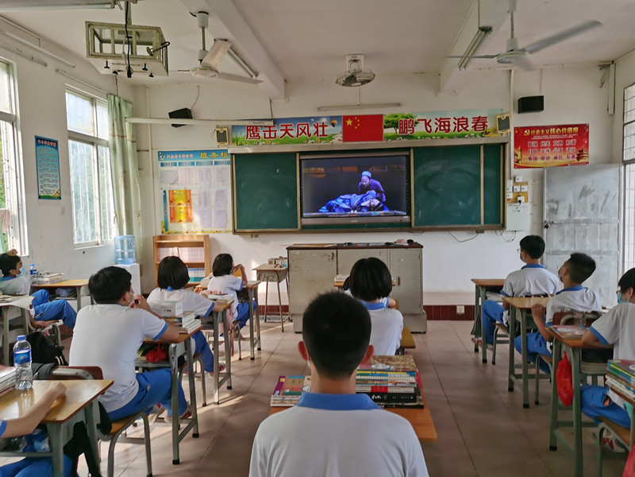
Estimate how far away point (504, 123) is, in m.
7.01
